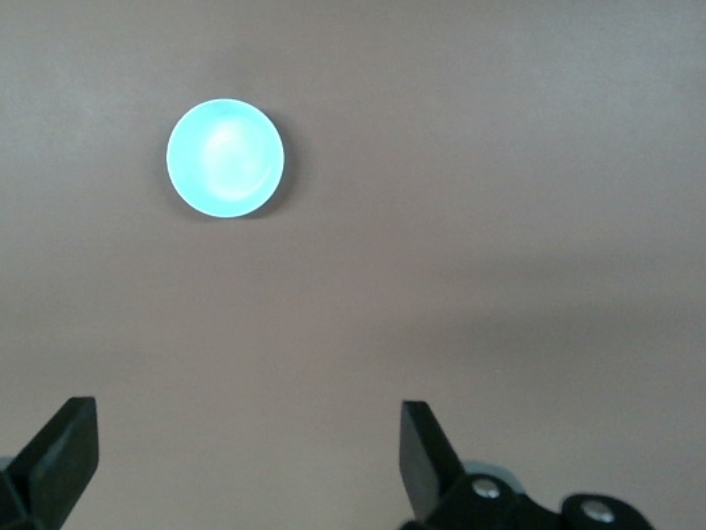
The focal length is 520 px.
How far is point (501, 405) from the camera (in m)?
0.591
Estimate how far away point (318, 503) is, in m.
0.617
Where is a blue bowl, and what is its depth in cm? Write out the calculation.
Pixel: (226, 156)
Opposite edges: (183, 116), (267, 200)
Span in pixels = sqrt((267 - 183)^2 + (200 - 116)^2) = 119 px
Physical span: about 12.2 cm
Depth = focal length * physical span / span in pixels = 520 * 12.2 / 119 = 53.3 cm
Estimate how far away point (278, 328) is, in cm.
59.2
